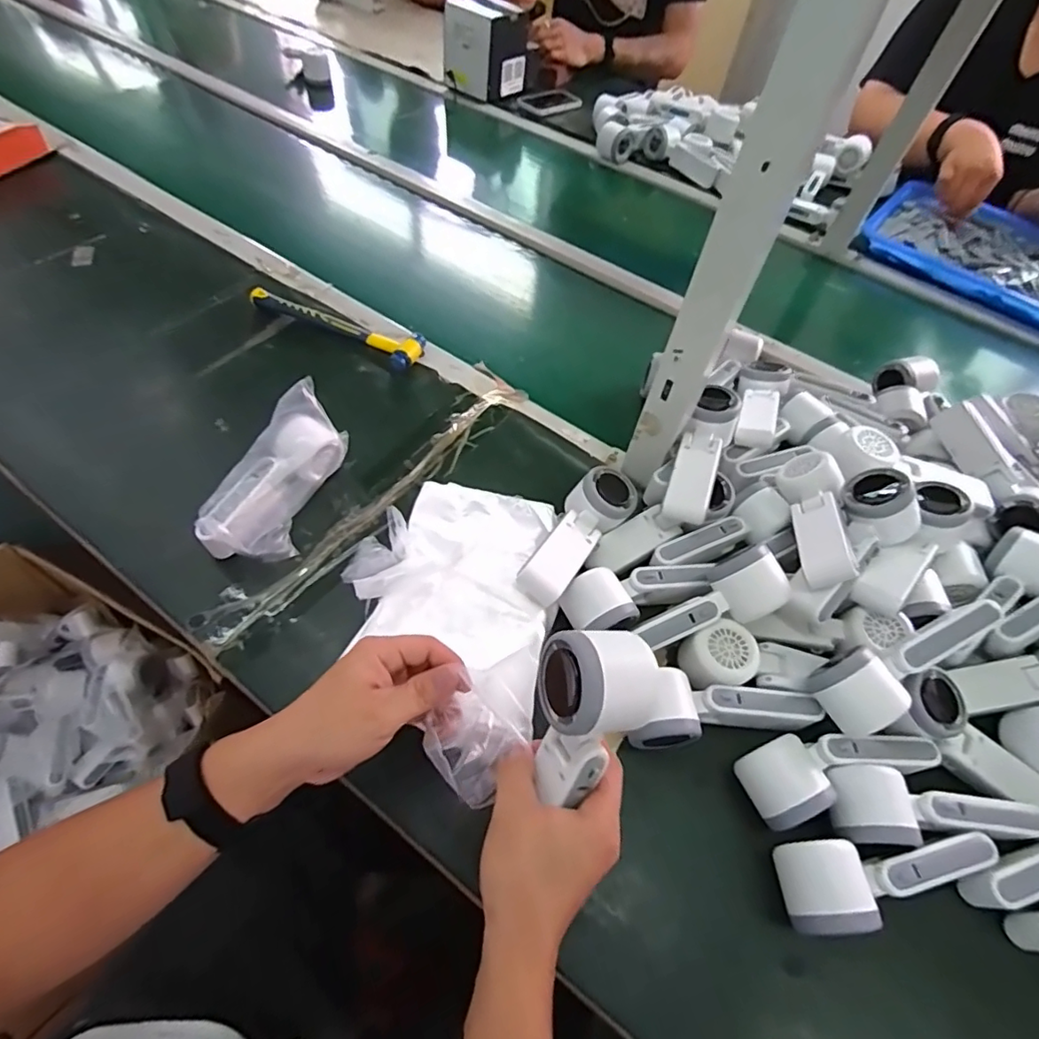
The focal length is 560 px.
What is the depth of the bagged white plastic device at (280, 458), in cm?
54.5
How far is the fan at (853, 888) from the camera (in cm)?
41.0
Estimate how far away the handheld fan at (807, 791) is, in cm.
45.0
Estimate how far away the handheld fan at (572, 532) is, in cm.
52.7
